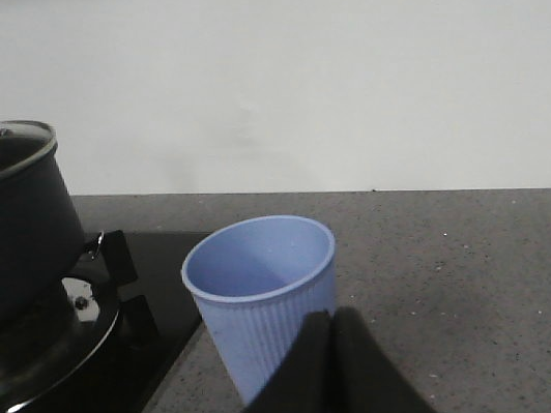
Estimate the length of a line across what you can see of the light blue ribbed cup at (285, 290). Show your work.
Physical size ~ 7.1 cm
Edge pixels: (208, 329), (332, 267)
Size in the image = sqrt((332 - 208)**2 + (329 - 267)**2) = 139 px
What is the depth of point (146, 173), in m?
0.62
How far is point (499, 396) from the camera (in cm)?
30.0
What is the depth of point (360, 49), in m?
0.51
